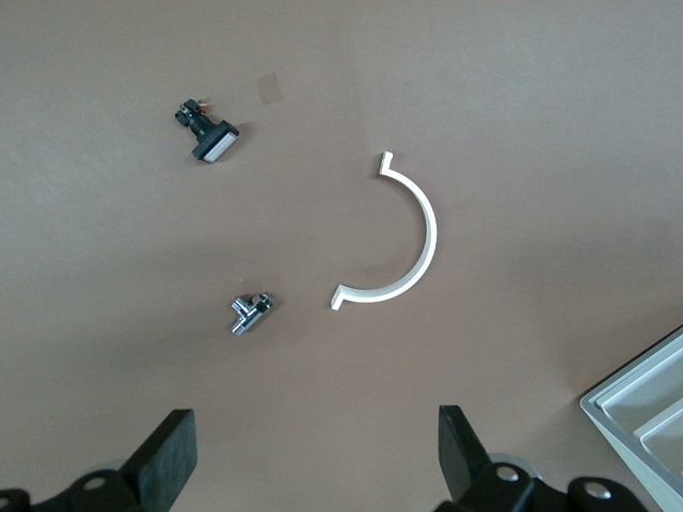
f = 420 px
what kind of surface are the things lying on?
a plain beige-grey flat surface
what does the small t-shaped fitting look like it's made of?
it looks like shiny, silver-coloured metal.
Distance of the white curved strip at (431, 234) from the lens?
It's about 48.5 cm away.
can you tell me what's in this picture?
a top-down view of a plain surface with a white curved piece, a small shiny t-shaped fitting, a dark part with a pale end, a pale compartmented container at the right edge, and two black gripper fingers at the bottom.
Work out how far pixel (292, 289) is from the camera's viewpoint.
The camera is 51.6 cm from pixel (292, 289).
